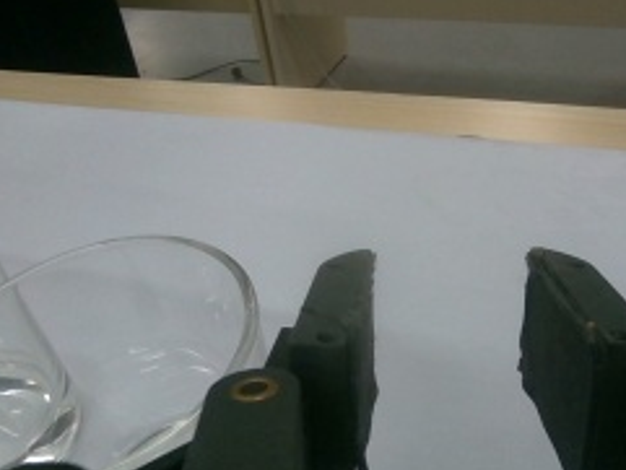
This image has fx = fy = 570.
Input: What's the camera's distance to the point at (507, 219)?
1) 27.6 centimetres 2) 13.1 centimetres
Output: 1
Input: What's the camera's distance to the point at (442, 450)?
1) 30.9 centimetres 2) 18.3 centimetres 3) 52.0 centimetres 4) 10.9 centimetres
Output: 2
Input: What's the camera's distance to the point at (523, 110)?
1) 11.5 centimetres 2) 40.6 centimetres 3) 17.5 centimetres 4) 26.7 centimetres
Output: 2
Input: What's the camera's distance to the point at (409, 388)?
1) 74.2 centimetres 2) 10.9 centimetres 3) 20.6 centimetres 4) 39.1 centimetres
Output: 3
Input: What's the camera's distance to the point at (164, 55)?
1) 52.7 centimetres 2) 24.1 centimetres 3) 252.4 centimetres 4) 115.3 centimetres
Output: 3
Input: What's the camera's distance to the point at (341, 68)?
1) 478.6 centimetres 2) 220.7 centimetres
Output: 2
